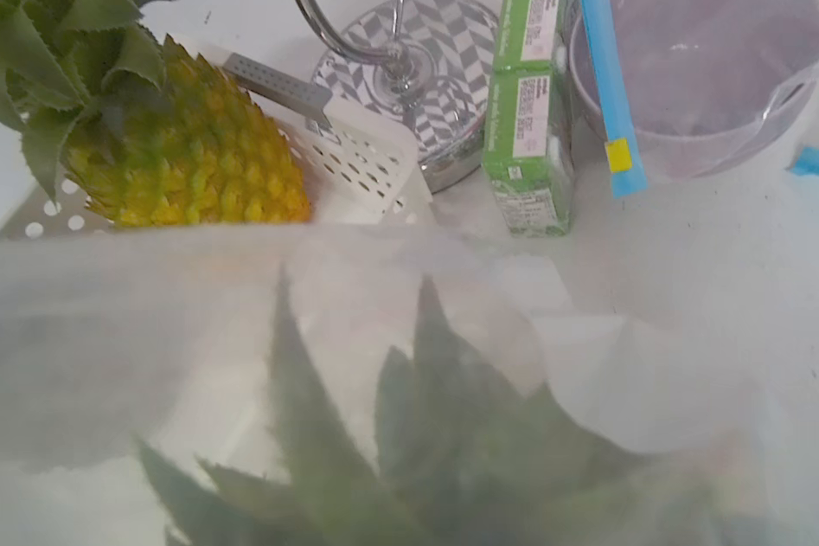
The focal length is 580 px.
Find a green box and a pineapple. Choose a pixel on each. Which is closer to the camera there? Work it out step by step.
Green box: at (523, 158), depth ≈ 25.8 cm
Pineapple: at (125, 112), depth ≈ 23.0 cm
Depths: 23.0 < 25.8
Answer: pineapple
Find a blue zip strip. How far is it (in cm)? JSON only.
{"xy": [639, 173], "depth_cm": 26.7}
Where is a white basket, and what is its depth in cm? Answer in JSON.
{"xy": [356, 151], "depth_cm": 27.7}
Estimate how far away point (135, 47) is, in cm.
22.1
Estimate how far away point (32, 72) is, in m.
0.204
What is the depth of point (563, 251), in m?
0.297
